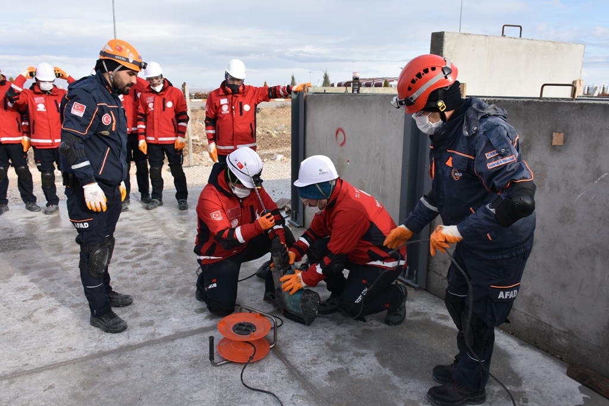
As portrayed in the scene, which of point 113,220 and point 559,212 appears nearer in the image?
point 559,212

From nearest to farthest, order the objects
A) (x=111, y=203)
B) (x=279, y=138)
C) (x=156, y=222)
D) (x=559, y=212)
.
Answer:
(x=559, y=212), (x=111, y=203), (x=156, y=222), (x=279, y=138)

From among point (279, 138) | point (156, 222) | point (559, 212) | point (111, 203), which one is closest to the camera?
point (559, 212)

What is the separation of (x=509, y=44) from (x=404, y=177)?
12.7 ft

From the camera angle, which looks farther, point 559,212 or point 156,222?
point 156,222

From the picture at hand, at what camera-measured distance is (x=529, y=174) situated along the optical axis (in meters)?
2.03

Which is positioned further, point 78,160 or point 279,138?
point 279,138

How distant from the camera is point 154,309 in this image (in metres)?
3.74

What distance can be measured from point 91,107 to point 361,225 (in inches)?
82.8

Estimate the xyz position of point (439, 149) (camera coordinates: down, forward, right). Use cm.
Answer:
(-29, 242, 73)

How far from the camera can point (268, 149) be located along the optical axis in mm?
14375

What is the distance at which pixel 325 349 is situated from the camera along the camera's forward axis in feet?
10.4

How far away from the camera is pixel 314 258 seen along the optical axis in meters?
3.75

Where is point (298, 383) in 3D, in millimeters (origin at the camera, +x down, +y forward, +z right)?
(1131, 2777, -35)

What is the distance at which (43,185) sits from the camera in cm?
656

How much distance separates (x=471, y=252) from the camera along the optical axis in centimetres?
238

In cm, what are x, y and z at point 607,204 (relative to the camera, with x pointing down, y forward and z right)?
(1, 257, 176)

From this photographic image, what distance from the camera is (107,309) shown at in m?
3.45

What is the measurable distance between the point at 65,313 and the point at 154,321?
2.60ft

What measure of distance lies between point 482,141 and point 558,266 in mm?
1323

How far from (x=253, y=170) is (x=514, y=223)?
198 centimetres

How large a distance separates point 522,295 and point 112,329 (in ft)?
9.97

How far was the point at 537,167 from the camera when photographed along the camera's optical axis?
2955 millimetres
